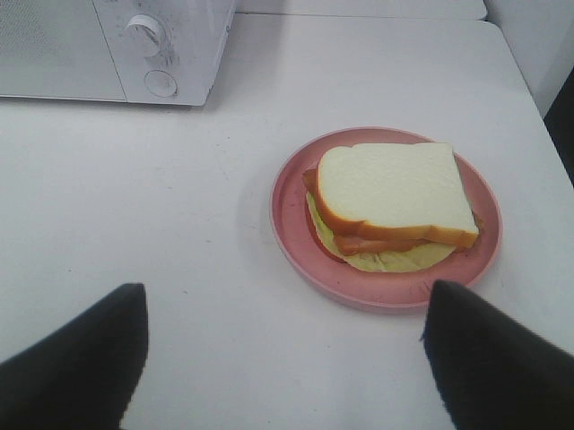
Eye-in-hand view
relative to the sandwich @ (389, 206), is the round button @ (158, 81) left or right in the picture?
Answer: left
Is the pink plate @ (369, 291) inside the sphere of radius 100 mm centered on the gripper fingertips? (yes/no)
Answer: no
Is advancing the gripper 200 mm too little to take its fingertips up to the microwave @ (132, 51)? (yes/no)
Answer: yes
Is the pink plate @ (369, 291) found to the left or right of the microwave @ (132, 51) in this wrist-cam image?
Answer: right
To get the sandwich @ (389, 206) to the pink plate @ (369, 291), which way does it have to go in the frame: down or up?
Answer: down
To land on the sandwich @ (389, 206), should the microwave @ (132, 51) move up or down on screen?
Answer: down
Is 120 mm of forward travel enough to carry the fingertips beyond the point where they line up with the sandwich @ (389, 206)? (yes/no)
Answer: no
